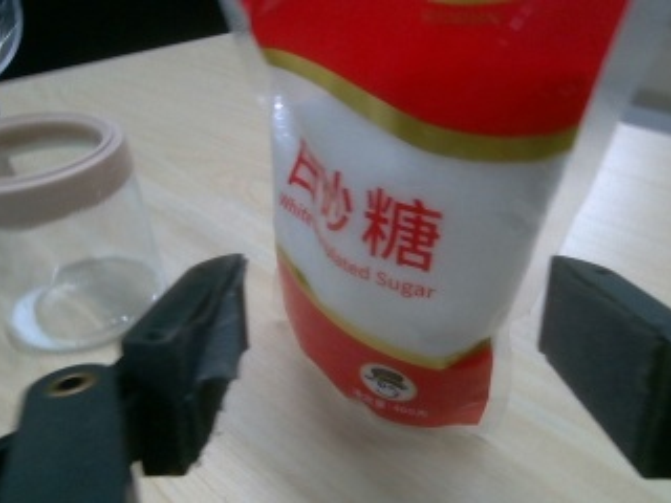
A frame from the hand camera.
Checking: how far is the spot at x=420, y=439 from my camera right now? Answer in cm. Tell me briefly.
Looks like 19.1 cm.

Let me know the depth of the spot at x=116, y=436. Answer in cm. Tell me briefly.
Maybe 5.5 cm.

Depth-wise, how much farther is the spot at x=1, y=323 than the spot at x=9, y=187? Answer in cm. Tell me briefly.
About 7.4 cm.

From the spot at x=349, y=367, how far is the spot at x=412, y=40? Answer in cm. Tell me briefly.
Around 12.0 cm, point to point.

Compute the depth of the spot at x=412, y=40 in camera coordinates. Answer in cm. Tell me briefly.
It's about 10.4 cm away.

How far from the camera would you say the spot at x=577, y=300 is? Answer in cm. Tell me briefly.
It's roughly 8.6 cm from the lens.

